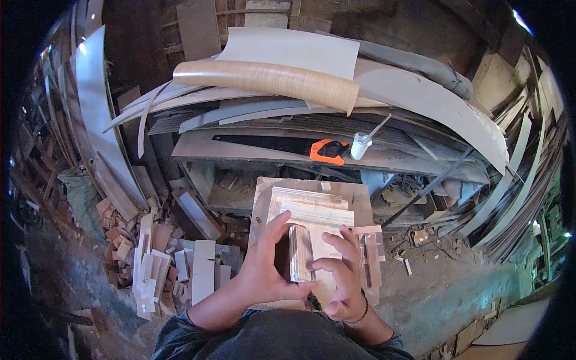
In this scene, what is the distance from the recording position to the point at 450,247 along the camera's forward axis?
150.6cm

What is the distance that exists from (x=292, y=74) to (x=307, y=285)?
0.416 meters

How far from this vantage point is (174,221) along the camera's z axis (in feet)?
4.292

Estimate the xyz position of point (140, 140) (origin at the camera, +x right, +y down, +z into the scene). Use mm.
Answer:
(-475, -141, 418)

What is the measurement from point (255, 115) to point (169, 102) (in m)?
0.295

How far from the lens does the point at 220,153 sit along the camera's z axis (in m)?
0.653

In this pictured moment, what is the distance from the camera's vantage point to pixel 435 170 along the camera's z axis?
69.5 cm

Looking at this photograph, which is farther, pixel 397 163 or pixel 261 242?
pixel 397 163

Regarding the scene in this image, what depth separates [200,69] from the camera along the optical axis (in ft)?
1.270

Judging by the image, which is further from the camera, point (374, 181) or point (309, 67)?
point (374, 181)

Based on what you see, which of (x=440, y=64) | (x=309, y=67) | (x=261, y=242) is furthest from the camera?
(x=440, y=64)

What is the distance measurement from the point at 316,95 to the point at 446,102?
23.96 inches

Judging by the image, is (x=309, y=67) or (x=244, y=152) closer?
(x=309, y=67)

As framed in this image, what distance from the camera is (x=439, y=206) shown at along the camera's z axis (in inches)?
40.49

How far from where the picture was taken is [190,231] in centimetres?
127.3

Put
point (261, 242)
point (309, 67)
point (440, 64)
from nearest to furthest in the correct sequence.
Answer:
point (261, 242) < point (309, 67) < point (440, 64)

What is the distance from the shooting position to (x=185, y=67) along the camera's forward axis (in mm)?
389

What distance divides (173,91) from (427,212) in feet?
5.312

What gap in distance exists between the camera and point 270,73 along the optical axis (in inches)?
14.63

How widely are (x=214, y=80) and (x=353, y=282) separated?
53.9 centimetres

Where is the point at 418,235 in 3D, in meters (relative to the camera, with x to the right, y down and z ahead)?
(1.302, 0.512, 1.538)

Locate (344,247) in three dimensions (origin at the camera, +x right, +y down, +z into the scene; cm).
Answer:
(7.1, 8.4, 23.6)

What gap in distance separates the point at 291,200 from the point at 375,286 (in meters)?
0.375
